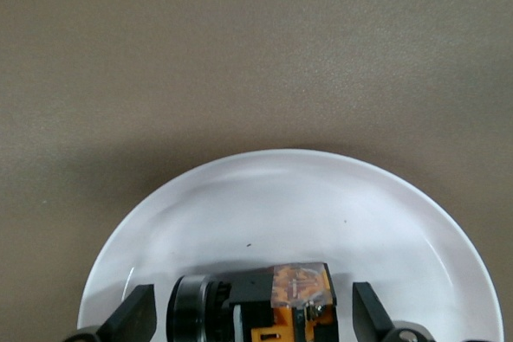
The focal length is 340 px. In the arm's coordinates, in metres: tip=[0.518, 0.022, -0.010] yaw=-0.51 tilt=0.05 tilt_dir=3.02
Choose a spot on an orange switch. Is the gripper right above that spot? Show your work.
Orange switch: pixel (266, 317)
Going straight down, the gripper lands at: (253, 289)
Error right in the image ≈ 0.009 m
Error up in the image ≈ 0.007 m (measured in the arm's xy plane; from this camera angle, the point appears below the landing spot)
Image right, in the arm's axes = (cos(yaw), sin(yaw)) = (cos(-0.51), sin(-0.51)) = (0.873, -0.488)
Image up, in the arm's axes = (-sin(yaw), cos(yaw)) = (0.488, 0.873)
Move = error right × image right + error up × image up = 0.009 × (0.873, -0.488) + 0.007 × (0.488, 0.873) = (0.011, 0.002) m
Goal = tip + move = (0.518, 0.022) + (0.011, 0.002) = (0.529, 0.024) m
Distance to move = √(0.011² + 0.002²) = 0.011 m
Lined up (within 0.02 m)? 0.011 < 0.02, so yes
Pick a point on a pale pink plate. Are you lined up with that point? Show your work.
Pale pink plate: pixel (291, 202)
Going straight down, the gripper lands at: (253, 289)
Error right in the image ≈ 0.018 m
Error up in the image ≈ 0.046 m
Image right, in the arm's axes = (cos(yaw), sin(yaw)) = (cos(-0.51), sin(-0.51)) = (0.873, -0.488)
Image up, in the arm's axes = (-sin(yaw), cos(yaw)) = (0.488, 0.873)
Move = error right × image right + error up × image up = 0.018 × (0.873, -0.488) + 0.046 × (0.488, 0.873) = (0.038, 0.031) m
Goal = tip + move = (0.518, 0.022) + (0.038, 0.031) = (0.556, 0.053) m
Distance to move = √(0.038² + 0.031²) = 0.049 m
Lined up (within 0.02 m)? 0.049 ≥ 0.02, so no
